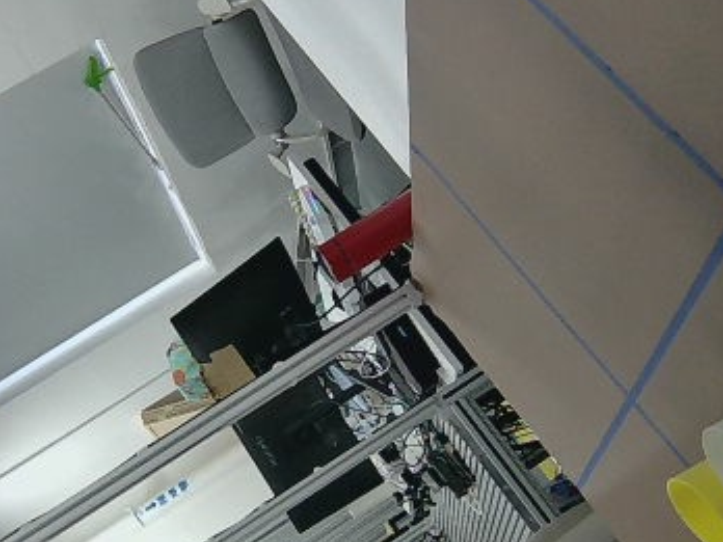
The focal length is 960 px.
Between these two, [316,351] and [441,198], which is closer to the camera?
[441,198]

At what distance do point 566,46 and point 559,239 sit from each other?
0.833 ft

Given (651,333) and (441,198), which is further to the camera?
(441,198)

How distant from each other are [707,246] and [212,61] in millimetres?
2597

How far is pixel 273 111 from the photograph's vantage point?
125.59 inches

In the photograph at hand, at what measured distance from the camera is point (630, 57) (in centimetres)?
68.0

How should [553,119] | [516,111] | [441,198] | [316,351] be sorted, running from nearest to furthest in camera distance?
[553,119], [516,111], [441,198], [316,351]

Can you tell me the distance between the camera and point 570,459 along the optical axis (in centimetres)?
132.8

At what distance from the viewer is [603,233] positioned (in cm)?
86.3

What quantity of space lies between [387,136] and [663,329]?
0.787 metres

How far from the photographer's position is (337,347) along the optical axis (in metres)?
1.486

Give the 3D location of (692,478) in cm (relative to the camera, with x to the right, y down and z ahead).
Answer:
(26.5, 16.7, 77.6)

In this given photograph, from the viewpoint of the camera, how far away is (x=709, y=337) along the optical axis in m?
0.800

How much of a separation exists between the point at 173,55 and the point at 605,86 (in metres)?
2.522

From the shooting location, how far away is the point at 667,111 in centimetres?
67.5

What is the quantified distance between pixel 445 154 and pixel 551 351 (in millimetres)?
268

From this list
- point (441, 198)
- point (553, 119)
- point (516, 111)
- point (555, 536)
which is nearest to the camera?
point (553, 119)

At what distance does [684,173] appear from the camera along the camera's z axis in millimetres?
699

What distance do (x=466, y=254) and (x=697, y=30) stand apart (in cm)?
64.1

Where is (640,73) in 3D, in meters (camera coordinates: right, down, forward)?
(0.192, -0.136, 0.681)

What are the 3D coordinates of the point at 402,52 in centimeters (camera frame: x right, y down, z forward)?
(5.4, -29.5, 132.3)

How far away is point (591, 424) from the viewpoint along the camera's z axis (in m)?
1.177

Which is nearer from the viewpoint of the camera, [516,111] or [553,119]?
[553,119]
